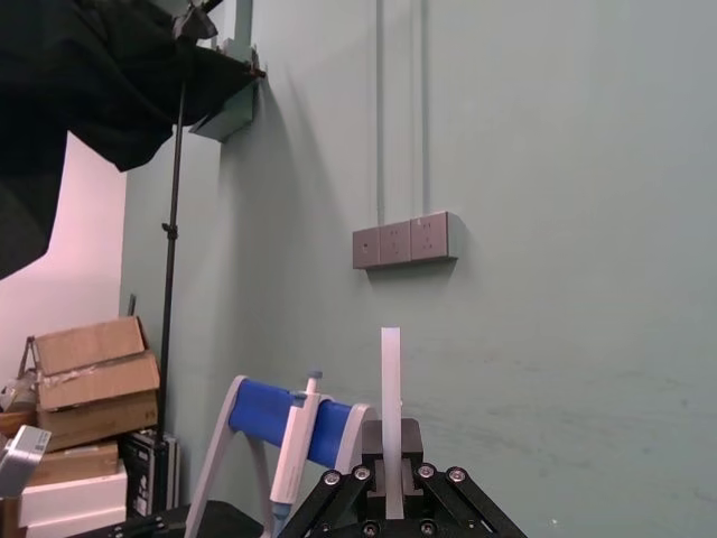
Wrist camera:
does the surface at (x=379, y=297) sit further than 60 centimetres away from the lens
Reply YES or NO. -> YES
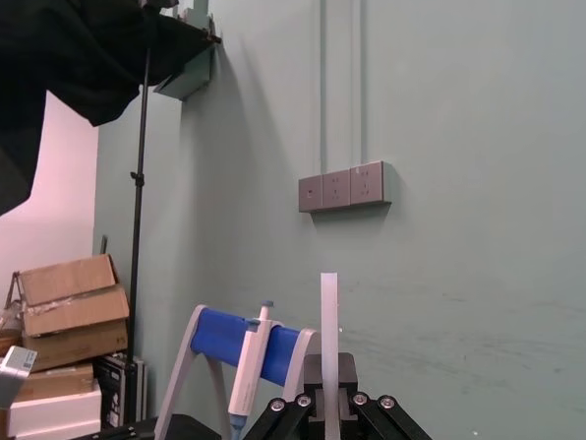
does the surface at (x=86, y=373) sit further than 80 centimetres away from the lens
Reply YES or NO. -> YES
